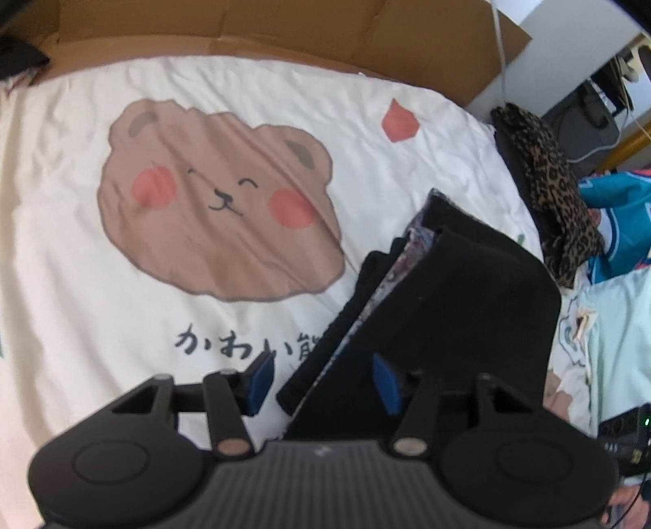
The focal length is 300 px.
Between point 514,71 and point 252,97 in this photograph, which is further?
point 514,71

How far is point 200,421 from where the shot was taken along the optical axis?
0.151 meters

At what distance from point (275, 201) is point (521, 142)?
424mm

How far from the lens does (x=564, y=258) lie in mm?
325

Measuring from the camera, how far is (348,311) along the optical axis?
203mm

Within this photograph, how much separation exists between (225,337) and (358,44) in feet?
1.456

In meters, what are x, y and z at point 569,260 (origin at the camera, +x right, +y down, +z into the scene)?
(0.357, -0.030, 0.327)

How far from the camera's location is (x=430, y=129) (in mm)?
347

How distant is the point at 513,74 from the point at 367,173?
1.357 ft

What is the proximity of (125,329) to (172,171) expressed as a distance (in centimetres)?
12.2

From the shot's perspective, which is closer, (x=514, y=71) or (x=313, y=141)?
(x=313, y=141)

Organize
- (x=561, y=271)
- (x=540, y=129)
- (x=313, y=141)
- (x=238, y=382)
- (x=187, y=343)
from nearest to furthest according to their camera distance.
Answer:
(x=238, y=382) < (x=187, y=343) < (x=313, y=141) < (x=561, y=271) < (x=540, y=129)

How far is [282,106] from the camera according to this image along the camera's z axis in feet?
0.878

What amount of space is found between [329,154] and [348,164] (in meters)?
0.020

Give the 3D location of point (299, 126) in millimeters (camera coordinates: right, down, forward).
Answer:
(-24, -151, 265)

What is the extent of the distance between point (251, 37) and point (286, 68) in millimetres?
122

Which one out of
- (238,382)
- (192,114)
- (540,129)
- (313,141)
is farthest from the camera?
(540,129)

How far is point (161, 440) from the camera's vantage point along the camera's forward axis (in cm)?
5.6

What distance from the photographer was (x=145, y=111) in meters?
0.204

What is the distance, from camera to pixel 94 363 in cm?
13.9

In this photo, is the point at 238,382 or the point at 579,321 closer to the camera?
the point at 238,382

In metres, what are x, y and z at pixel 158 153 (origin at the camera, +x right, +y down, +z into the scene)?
(-0.131, -0.102, 0.198)

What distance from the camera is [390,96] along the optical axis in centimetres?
33.9
